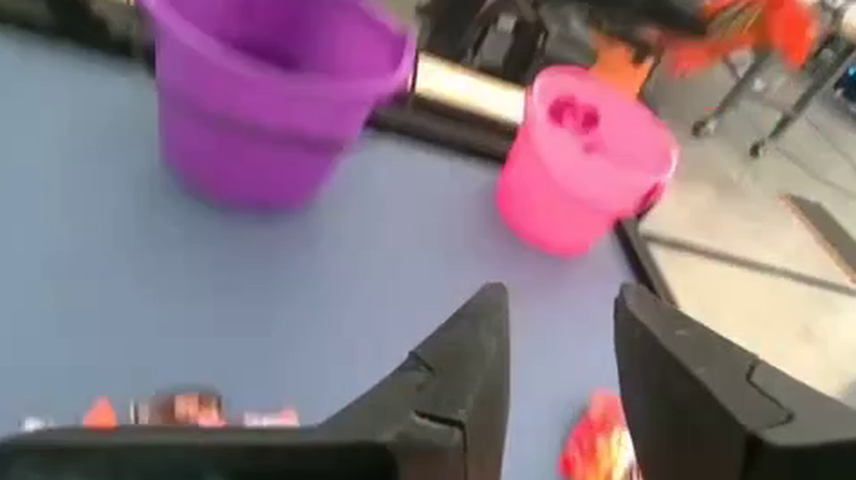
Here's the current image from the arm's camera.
Query: To get the purple basket near [282, 53] more centred, should the arm rotate the camera a bit right?
Result: no
Query: Poking the pink basket near [596, 172] so it moves toward the image's vertical centre line: left or right side?
Result: right
Query: Suppose someone pokes the purple basket near [282, 53] so it slides left in the picture; does it go away from the centre or toward the centre of the frame?
Result: away from the centre
